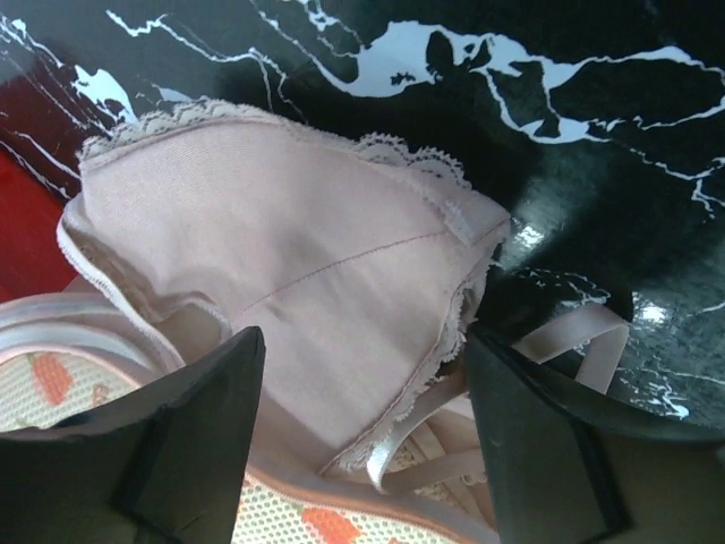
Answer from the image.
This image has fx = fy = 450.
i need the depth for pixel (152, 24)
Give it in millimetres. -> ~140 mm
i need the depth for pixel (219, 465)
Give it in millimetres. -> ~97 mm
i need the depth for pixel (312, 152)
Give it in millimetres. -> ~128 mm
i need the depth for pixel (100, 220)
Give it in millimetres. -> ~157 mm
